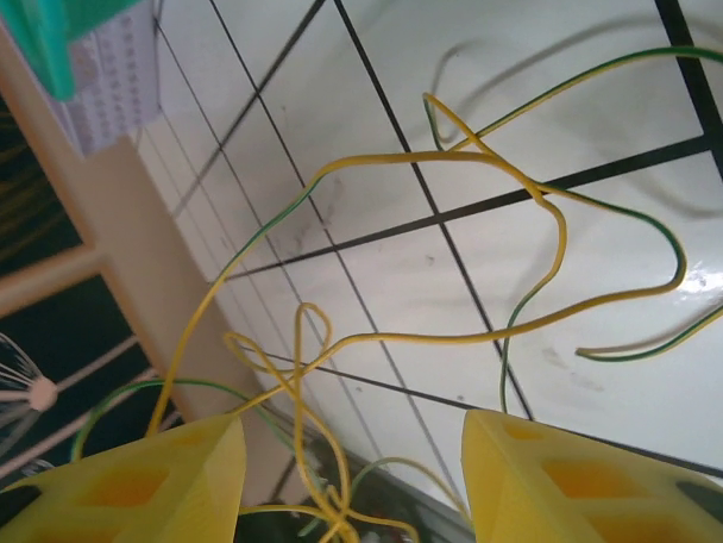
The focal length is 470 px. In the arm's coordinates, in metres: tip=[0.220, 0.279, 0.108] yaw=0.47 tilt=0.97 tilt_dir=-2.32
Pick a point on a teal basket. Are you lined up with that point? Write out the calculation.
Teal basket: pixel (48, 7)
Spot straight below the gripper: (618, 241)
Offset right in the image ≈ -0.094 m
Offset up in the image ≈ 0.061 m
Image right, in the arm's axes = (cos(yaw), sin(yaw)) = (cos(0.47), sin(0.47)) = (0.892, 0.453)
Image up, in the arm's axes = (-sin(yaw), cos(yaw)) = (-0.453, 0.892)
Move = offset right × image right + offset up × image up = -0.094 × (0.892, 0.453) + 0.061 × (-0.453, 0.892) = (-0.111, 0.012) m
Goal = tip + move = (0.220, 0.279) + (-0.111, 0.012) = (0.109, 0.291) m
Distance to move = √((-0.111)² + 0.012²) = 0.112 m
Lined up (within 0.02 m)? 0.112 ≥ 0.02, so no
